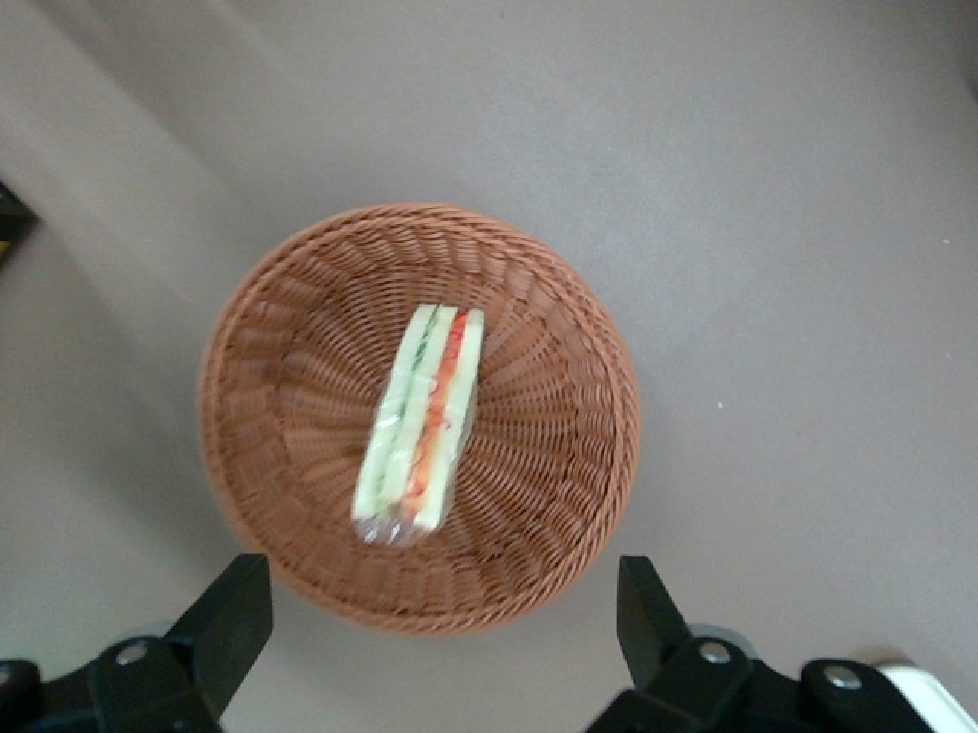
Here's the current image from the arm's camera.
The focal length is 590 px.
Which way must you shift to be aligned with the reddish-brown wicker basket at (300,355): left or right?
left

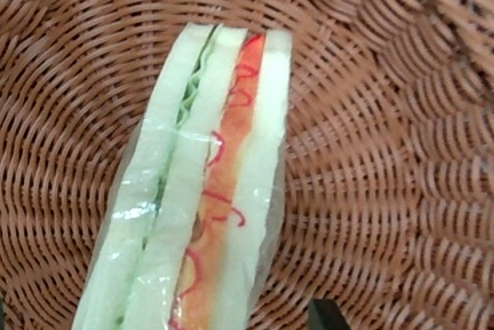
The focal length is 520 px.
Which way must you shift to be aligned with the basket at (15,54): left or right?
left

